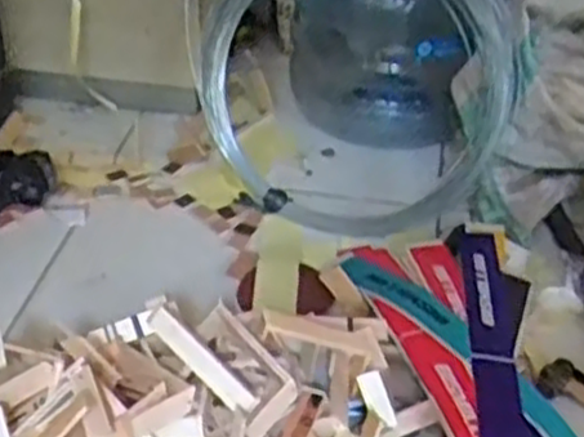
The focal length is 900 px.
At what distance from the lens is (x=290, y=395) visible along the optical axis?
64.8cm

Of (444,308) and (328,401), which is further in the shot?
(444,308)

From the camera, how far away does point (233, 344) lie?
0.70 meters

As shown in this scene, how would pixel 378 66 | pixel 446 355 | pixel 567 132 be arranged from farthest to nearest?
pixel 378 66, pixel 567 132, pixel 446 355

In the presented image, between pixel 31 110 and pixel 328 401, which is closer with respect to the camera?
pixel 328 401

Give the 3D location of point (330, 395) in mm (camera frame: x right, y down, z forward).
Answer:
(32, 145, 741)

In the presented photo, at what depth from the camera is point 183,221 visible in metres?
0.95

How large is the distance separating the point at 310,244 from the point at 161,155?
0.758ft

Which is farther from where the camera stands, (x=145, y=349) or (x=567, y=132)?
(x=567, y=132)

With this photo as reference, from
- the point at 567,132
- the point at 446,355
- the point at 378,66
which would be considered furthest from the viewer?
the point at 378,66

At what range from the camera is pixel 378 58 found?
1018 millimetres

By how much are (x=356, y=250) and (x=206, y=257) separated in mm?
153

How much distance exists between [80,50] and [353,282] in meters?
0.46

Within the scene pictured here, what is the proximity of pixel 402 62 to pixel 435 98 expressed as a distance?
0.05 m

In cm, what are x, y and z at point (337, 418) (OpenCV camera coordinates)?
(3.6, 15.8, 71.3)

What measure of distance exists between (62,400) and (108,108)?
23.11 inches

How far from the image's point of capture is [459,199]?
3.151ft

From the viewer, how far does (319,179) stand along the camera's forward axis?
102.7 centimetres

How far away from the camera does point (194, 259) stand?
0.91m

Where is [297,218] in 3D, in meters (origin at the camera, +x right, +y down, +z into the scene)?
(0.006, 0.000, 0.970)

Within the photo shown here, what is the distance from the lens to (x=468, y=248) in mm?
906

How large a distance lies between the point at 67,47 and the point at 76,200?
0.691ft

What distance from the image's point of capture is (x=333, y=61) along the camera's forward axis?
1.06 m
